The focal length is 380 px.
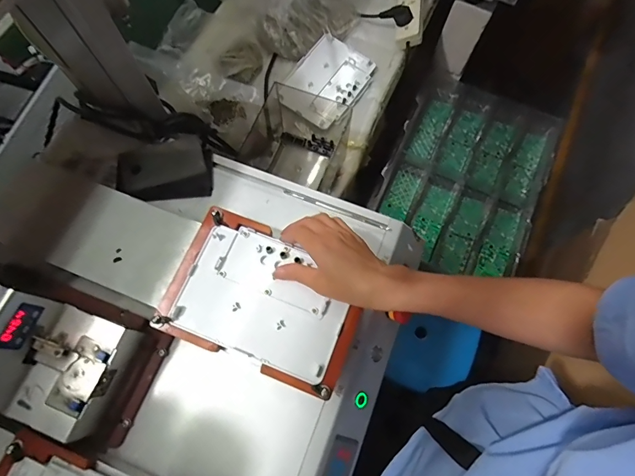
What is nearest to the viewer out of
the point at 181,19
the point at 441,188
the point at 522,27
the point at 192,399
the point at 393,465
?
the point at 192,399

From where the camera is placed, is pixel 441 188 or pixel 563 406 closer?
pixel 563 406

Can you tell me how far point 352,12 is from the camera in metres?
0.802

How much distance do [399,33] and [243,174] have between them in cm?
48.1

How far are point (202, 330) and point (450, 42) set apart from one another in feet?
2.963

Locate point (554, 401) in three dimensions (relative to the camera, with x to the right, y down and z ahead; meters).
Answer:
(0.260, 0.180, 0.419)

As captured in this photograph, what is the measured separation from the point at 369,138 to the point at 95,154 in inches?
18.42

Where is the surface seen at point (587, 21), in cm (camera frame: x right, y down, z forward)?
(104.2, -83.6, 147.8)

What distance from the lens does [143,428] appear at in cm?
46.2

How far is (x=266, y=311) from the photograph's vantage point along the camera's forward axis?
0.440m

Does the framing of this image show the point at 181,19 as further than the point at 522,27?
No

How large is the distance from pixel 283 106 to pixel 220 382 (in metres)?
0.511

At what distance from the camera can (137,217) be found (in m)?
0.508

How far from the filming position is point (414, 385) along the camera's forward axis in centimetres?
90.0

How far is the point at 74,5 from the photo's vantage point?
37.7 cm

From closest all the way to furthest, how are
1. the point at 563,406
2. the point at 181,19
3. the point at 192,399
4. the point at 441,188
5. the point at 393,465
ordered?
the point at 563,406 → the point at 192,399 → the point at 393,465 → the point at 181,19 → the point at 441,188

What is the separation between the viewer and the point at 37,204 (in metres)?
0.518

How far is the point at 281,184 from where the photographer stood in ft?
1.835

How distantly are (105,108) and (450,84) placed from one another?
801 mm

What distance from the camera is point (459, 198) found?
2.999 feet

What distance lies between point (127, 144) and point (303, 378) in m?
0.420

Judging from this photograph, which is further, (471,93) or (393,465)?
(471,93)

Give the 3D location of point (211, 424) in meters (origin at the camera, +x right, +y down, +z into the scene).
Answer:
(-0.129, 0.228, 0.466)
